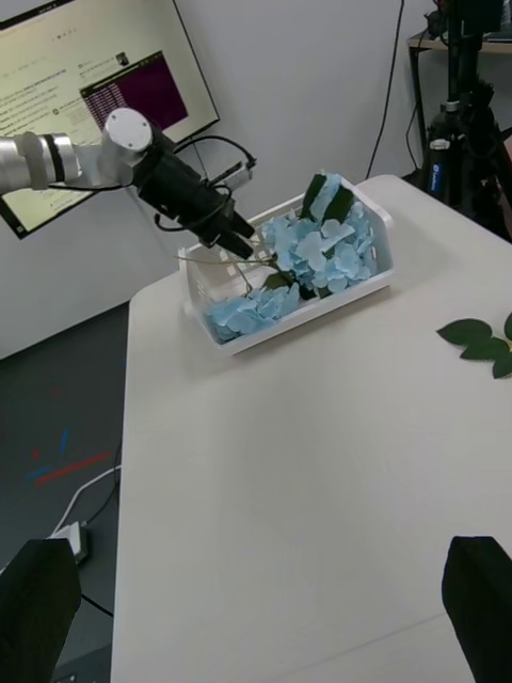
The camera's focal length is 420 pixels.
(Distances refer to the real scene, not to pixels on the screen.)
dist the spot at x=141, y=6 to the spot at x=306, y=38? 76.1 cm
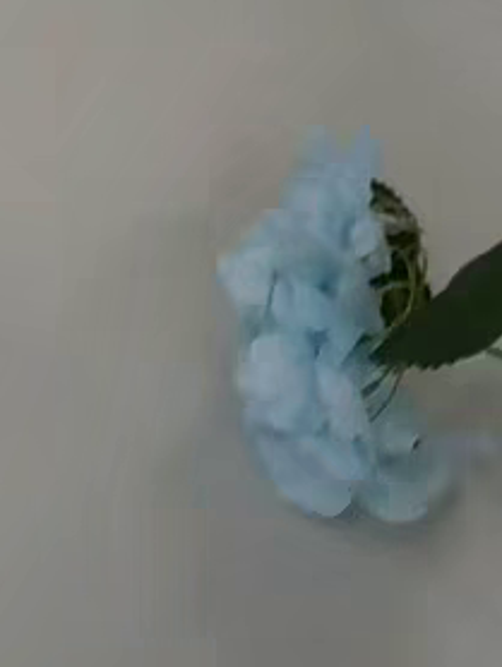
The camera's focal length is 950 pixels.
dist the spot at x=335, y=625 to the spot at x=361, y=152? 19.1 cm
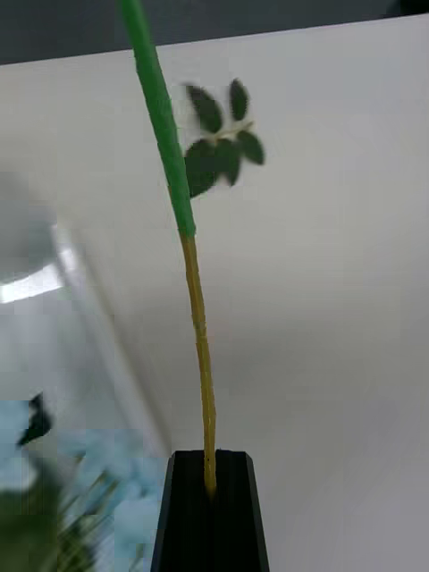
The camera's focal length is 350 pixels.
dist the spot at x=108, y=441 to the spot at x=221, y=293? 17.6 cm
